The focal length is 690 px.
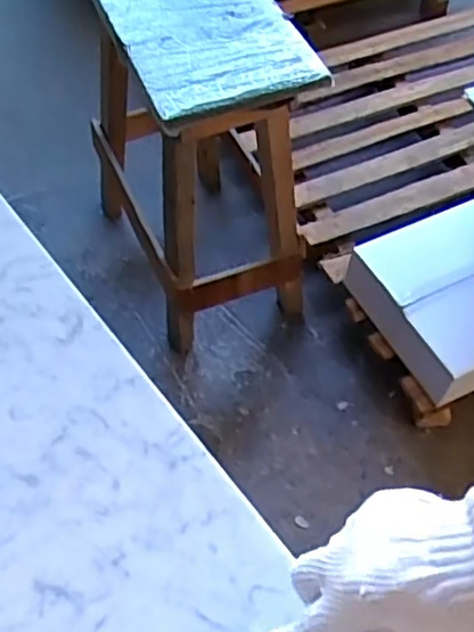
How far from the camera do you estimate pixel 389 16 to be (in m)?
1.74

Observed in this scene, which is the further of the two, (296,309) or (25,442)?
(296,309)

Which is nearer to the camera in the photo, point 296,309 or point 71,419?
point 71,419

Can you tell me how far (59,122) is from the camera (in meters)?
1.88

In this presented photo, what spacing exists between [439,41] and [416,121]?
0.24 meters

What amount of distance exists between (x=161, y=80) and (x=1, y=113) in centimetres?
103.0

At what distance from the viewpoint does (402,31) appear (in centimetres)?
168.1

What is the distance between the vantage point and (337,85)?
1.61 metres

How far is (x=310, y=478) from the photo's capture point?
127.9 centimetres

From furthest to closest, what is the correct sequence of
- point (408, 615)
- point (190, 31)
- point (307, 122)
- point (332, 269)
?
point (307, 122)
point (332, 269)
point (190, 31)
point (408, 615)

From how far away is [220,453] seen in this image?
4.293 feet

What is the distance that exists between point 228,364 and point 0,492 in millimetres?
966

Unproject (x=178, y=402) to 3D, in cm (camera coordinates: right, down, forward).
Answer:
(-11.6, 16.9, 135.8)

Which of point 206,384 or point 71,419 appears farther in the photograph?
point 206,384

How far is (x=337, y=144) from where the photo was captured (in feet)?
5.06

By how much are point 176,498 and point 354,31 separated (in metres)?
1.52

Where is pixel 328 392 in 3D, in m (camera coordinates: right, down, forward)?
(0.180, 0.149, 1.366)

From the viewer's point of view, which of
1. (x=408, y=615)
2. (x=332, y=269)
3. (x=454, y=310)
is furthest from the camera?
(x=332, y=269)

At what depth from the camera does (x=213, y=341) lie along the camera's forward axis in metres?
1.43

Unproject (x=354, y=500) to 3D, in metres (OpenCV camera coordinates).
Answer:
(0.210, 0.329, 1.253)

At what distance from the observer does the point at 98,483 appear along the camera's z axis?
45.7 cm

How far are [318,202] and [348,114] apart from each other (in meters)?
0.25

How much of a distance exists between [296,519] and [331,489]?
0.09 metres
